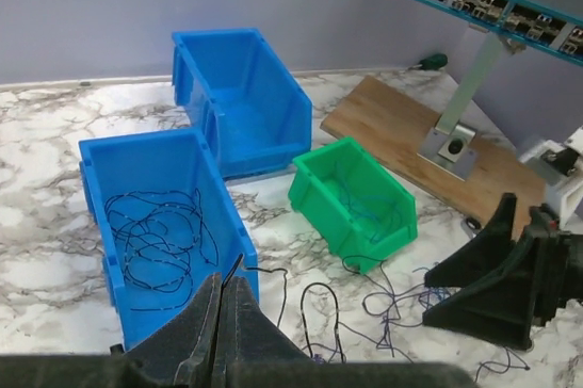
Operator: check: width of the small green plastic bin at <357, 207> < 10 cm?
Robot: No
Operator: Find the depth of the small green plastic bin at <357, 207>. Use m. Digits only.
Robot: 0.664
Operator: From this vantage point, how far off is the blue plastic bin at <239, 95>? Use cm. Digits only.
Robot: 77.1
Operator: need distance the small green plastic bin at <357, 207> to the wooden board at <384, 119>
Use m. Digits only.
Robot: 0.240
